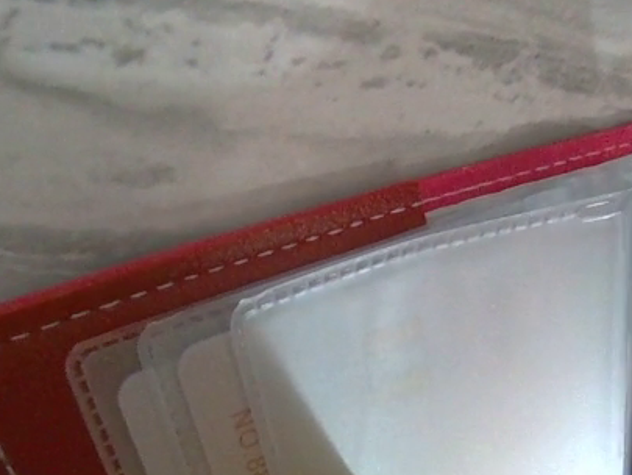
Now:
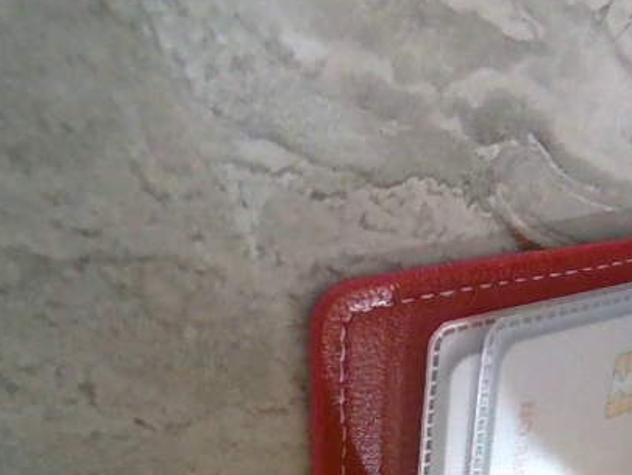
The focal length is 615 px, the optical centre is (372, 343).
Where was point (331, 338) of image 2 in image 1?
moved
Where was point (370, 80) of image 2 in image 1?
out of view
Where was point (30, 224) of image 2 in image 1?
out of view
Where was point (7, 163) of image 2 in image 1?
out of view
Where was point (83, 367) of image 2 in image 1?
out of view
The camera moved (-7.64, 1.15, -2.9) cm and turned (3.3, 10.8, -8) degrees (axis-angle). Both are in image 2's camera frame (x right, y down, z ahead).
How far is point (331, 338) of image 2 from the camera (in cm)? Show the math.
Match in image 1: it moved, so can't triangulate
Estimated depth ≈ 7.5 cm
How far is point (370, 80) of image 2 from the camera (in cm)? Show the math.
Match in image 1: out of view, so can't triangulate
Estimated depth ≈ 6.7 cm
